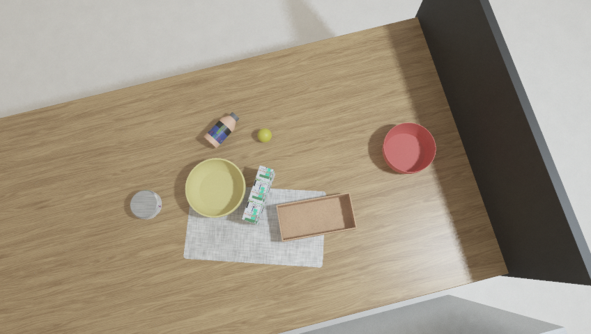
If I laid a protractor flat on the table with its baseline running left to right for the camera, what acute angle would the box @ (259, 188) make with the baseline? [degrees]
73°.
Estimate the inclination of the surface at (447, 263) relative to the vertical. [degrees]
90°.
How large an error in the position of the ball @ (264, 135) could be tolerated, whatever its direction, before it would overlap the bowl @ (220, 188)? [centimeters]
10.8 centimeters.
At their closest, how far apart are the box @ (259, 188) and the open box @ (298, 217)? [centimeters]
3.7 centimeters.
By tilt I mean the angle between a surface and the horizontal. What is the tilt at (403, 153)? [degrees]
0°.
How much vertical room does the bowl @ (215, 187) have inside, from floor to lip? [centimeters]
4.9 centimeters.
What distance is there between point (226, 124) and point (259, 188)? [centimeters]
22.2 centimeters.
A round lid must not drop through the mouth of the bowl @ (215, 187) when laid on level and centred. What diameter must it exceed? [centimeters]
16.4 centimeters.
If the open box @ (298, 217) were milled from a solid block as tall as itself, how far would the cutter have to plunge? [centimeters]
4.6 centimeters.
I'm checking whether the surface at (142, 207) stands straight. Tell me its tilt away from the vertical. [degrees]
90°.
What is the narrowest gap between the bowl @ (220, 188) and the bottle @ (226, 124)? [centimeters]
4.1 centimeters.
